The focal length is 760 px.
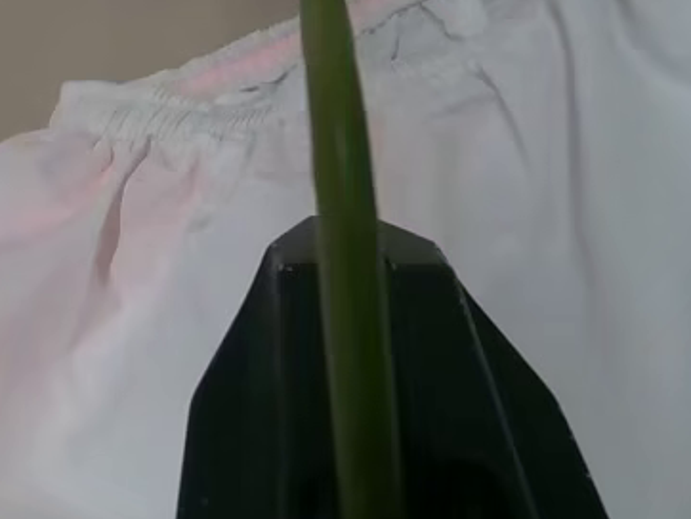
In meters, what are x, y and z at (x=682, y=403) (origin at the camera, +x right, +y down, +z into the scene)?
(0.082, 0.035, 0.194)

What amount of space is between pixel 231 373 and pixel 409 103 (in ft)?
0.594

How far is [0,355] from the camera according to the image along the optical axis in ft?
0.758

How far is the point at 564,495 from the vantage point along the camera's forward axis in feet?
0.210

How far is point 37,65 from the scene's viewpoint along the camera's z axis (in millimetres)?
332

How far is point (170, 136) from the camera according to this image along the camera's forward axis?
0.842 feet

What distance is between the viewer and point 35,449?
0.757ft

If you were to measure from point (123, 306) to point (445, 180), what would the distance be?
11.0 centimetres

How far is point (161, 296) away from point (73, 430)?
0.050 metres

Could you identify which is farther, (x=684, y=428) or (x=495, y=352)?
(x=684, y=428)

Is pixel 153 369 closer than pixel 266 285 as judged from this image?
No

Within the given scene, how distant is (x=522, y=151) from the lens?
225 millimetres

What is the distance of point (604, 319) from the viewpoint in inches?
8.09

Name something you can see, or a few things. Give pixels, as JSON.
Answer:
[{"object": "wire", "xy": [327, 128]}]

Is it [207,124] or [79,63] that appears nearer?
[207,124]

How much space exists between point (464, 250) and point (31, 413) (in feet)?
0.472

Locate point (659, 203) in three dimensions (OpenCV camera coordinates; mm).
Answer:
(85, -16, 212)

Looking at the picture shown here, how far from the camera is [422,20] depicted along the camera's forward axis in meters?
0.269
